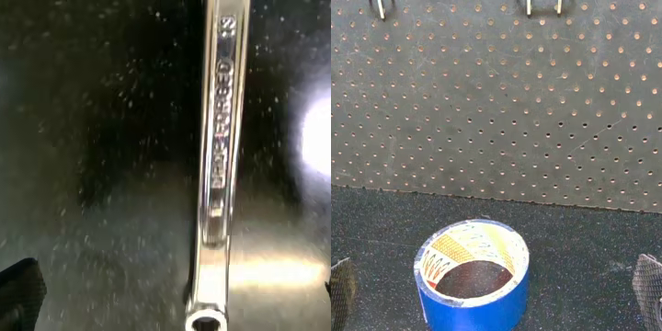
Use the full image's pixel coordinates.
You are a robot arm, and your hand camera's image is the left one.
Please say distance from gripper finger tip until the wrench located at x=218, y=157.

41mm

